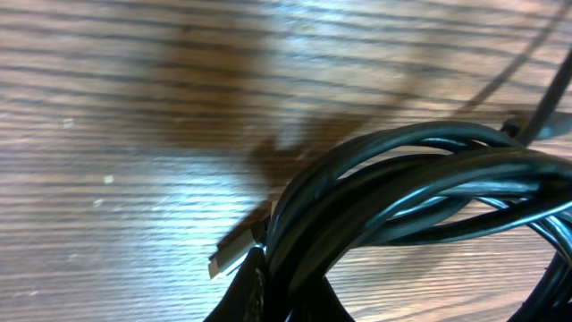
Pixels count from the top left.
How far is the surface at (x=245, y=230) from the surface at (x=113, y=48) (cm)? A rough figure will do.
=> 8 cm
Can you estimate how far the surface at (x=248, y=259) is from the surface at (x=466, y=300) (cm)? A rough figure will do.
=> 15 cm
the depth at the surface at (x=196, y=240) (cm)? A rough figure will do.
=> 12 cm
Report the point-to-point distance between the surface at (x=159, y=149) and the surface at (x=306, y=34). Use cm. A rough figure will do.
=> 6 cm
